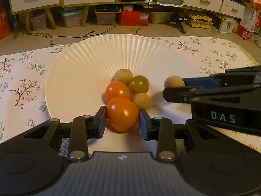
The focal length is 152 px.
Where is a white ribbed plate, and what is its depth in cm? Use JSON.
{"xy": [78, 75], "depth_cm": 20.4}
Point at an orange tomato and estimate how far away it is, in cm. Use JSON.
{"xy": [122, 114], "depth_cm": 14.0}
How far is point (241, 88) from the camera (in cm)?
8.9
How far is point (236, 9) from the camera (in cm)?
116.9
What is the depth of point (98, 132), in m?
0.10
